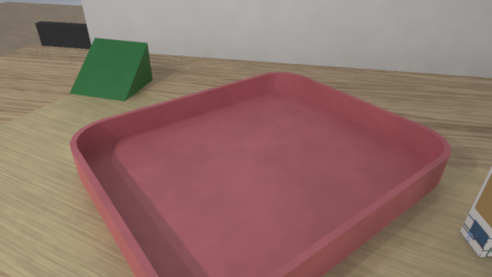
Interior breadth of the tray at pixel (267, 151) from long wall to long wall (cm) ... 23.3
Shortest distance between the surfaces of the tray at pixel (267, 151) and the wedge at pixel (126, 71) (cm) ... 9.3
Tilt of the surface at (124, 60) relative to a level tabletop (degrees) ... 37
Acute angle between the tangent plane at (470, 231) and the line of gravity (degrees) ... 0
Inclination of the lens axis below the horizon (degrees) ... 32
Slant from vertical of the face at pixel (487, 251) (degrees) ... 0
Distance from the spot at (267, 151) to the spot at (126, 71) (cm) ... 24.7
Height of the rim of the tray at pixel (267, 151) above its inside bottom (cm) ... 2.6
